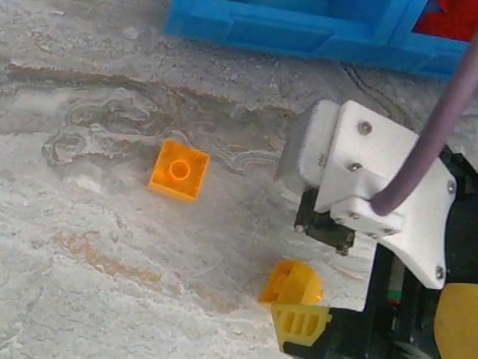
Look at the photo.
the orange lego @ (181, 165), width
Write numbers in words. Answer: Three centimetres.
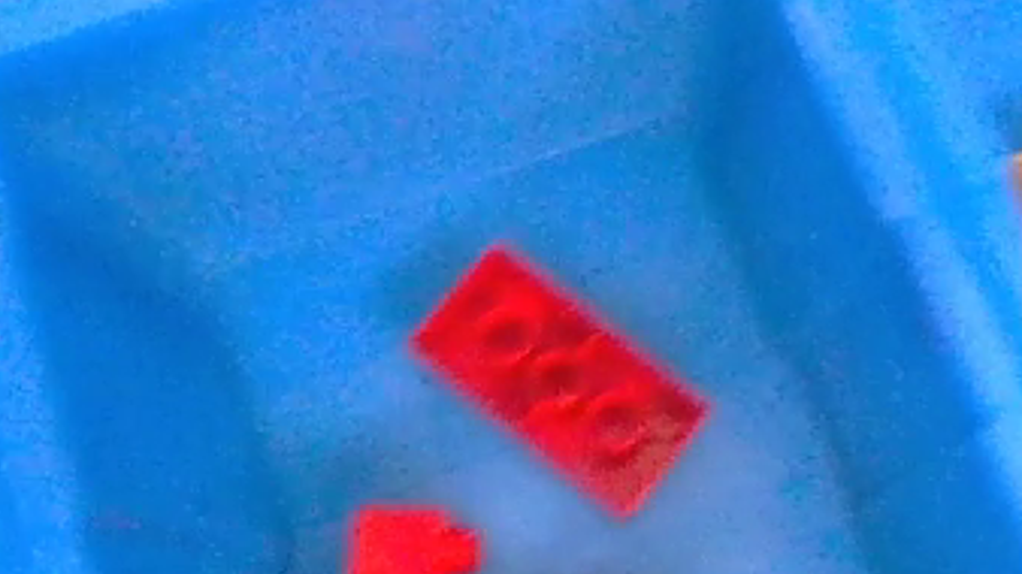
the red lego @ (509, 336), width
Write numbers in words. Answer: Three centimetres.
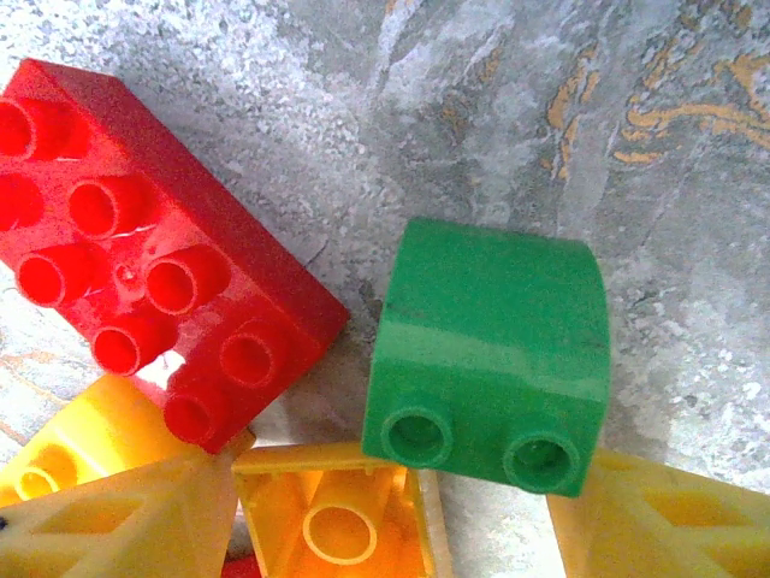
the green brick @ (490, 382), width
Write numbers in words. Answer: Three centimetres.
